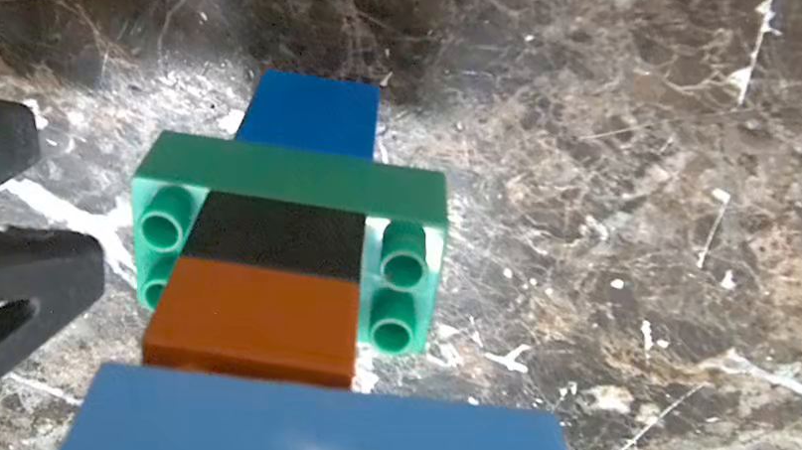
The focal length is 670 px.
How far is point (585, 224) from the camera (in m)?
0.190
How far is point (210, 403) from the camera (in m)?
0.089
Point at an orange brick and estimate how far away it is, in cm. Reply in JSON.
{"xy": [252, 323], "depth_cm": 10.3}
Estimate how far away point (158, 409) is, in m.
0.087
